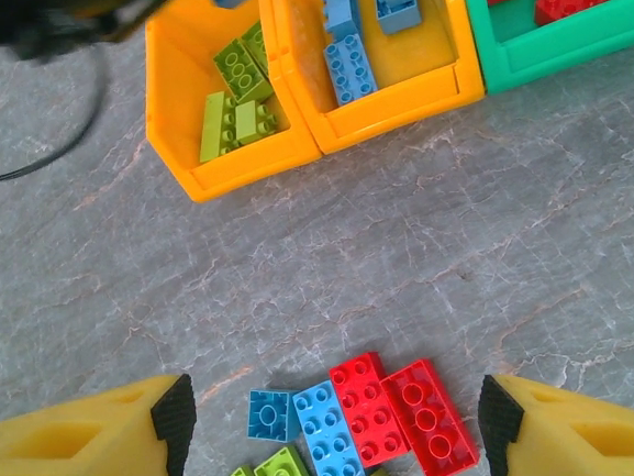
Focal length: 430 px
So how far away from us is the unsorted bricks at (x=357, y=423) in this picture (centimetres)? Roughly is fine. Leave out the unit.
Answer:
27
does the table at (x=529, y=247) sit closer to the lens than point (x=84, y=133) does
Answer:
Yes.
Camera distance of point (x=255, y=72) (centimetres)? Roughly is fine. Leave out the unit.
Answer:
38
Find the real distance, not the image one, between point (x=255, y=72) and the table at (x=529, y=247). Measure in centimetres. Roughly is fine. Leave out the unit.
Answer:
27
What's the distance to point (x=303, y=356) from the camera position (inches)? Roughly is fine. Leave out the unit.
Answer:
13
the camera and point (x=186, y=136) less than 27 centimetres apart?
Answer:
No.
